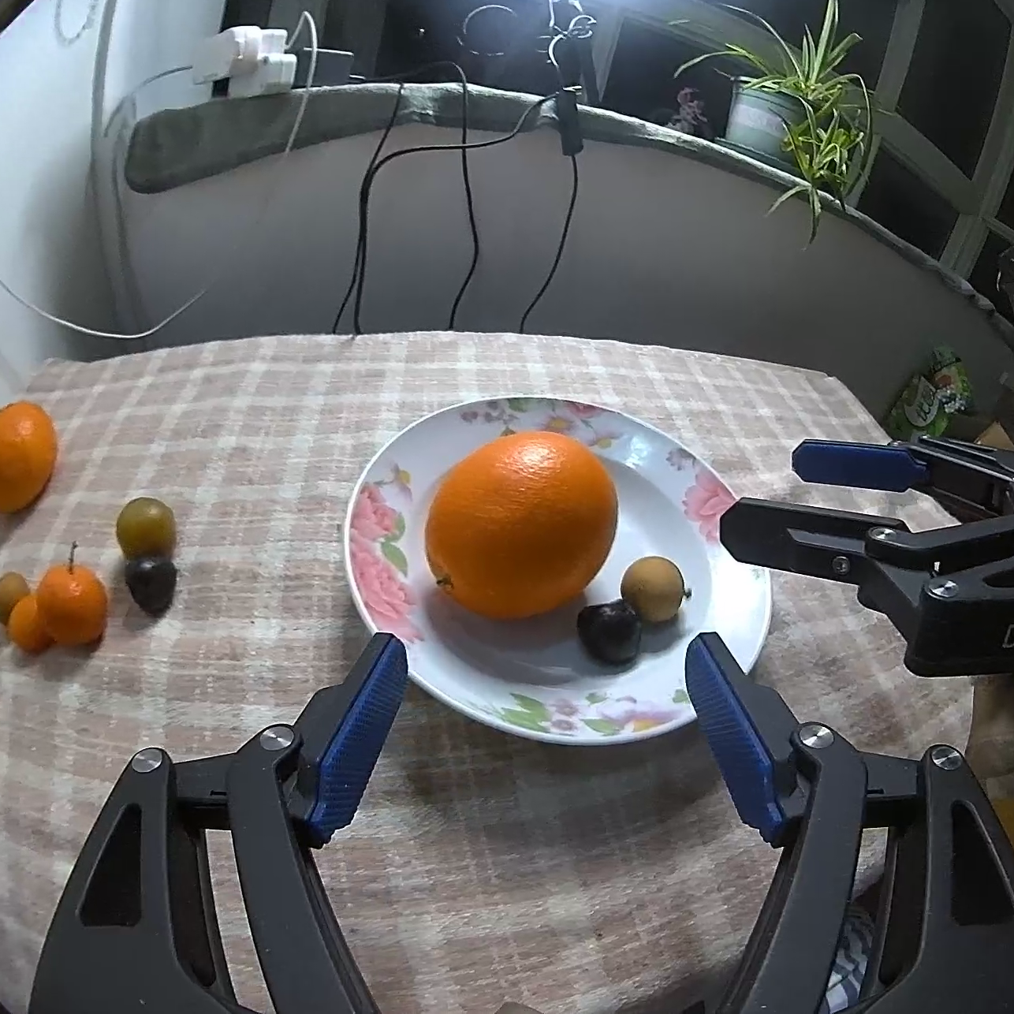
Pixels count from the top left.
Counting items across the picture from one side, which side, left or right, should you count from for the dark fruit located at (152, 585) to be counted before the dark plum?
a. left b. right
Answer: a.
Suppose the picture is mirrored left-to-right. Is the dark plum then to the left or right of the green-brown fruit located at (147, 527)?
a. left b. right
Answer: a.
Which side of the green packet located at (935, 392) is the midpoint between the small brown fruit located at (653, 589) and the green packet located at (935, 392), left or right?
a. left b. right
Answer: a.
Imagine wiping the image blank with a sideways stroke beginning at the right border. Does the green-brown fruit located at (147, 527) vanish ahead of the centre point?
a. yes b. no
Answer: b.
